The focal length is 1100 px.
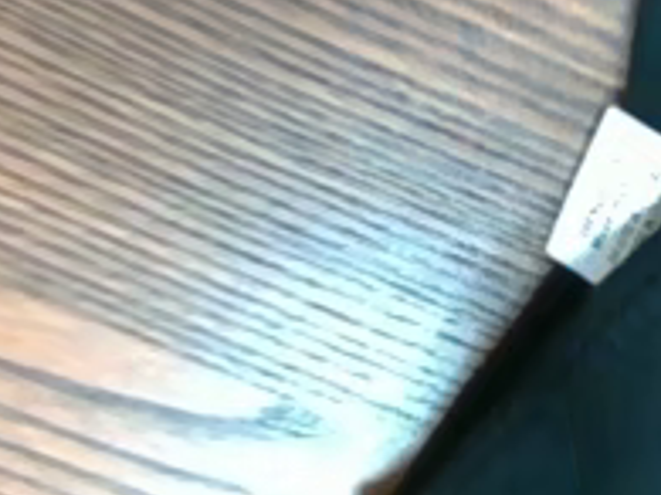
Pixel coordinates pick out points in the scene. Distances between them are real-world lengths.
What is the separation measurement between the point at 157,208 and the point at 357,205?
3.2 centimetres

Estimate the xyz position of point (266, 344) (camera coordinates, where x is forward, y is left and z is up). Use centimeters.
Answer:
(19.0, 1.0, -1.6)

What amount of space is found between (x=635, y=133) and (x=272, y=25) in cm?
5.5

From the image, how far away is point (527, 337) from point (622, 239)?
0.077 ft

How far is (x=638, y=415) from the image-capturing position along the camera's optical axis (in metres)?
0.177

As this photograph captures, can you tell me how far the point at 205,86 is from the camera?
0.174m

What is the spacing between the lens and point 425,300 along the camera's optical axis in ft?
0.588

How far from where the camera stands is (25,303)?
200 mm

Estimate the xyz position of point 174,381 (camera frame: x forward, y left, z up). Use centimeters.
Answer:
(19.9, 2.6, -2.3)

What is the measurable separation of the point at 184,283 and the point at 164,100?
0.031 metres

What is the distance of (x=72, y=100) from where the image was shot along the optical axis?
7.15 inches

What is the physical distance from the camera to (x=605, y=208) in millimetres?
165

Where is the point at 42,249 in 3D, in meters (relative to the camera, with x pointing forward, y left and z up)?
(0.194, 0.045, -0.001)

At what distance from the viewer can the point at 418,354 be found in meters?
0.184

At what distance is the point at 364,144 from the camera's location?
0.171 m

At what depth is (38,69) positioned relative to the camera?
181 mm
